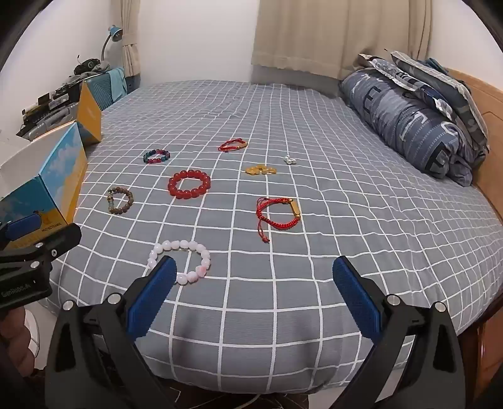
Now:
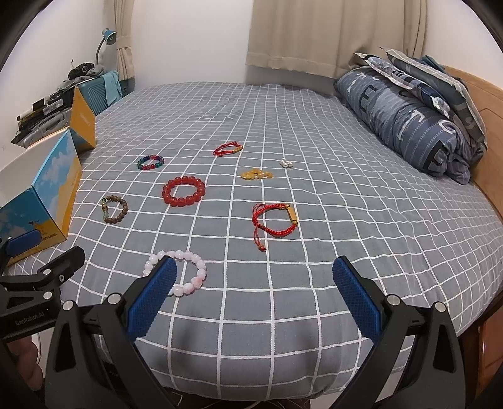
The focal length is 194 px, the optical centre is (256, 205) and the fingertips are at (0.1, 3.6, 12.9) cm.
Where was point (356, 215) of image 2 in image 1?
[357, 212]
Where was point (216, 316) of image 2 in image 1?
[219, 304]
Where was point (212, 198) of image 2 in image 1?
[217, 192]
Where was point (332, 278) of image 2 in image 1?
[332, 276]
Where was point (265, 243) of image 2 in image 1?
[268, 235]
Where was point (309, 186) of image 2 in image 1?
[312, 182]
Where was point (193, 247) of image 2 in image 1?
[198, 238]
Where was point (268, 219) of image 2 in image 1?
[272, 213]
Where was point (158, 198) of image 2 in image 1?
[163, 190]
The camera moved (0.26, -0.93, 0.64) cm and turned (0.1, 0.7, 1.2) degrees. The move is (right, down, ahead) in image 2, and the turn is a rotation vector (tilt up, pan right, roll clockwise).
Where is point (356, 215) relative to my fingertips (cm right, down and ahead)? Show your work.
In image 1: (357, 212)
Lens distortion: too large to triangulate
Estimated depth ≈ 30.1 cm
Right of the camera ≈ 16.9 cm
Down from the camera ≈ 1.8 cm
From the fingertips = (right, down, depth) - fingertips = (16.9, 1.8, 30.1) - (0.1, 3.6, 12.9) = (16.8, -1.8, 17.2) cm
Would closing now pinch that exact spot? no
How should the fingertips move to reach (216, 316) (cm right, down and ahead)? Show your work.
In image 1: (219, 304)
Lens distortion: too large to triangulate
Estimated depth ≈ 16.5 cm
Right of the camera ≈ -4.0 cm
Down from the camera ≈ 10.8 cm
From the fingertips = (right, down, depth) - fingertips = (-4.0, 10.8, 16.5) - (0.1, 3.6, 12.9) = (-4.1, 7.2, 3.6) cm
Would closing now pinch that exact spot? no
